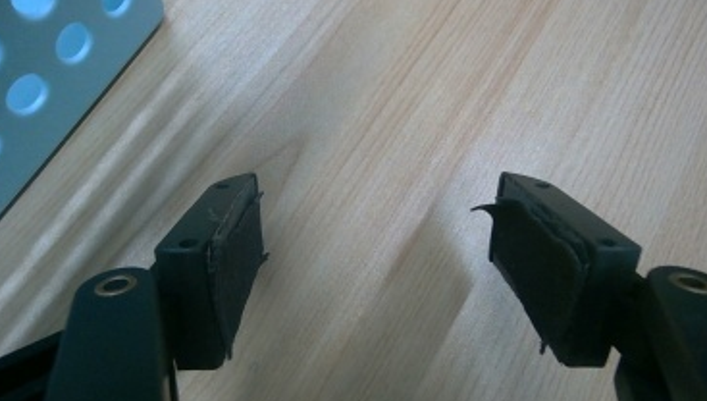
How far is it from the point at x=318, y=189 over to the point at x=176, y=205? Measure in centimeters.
3.8 cm

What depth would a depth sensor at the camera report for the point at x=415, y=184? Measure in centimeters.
12.0 cm

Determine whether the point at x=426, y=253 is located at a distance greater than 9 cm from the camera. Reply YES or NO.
YES

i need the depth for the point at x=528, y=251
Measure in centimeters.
8.6 cm

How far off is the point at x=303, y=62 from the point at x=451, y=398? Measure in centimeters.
10.2 cm

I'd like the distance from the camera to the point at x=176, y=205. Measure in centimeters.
10.9 cm

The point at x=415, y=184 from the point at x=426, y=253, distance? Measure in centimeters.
2.0 cm

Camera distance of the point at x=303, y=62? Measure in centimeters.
12.5 cm

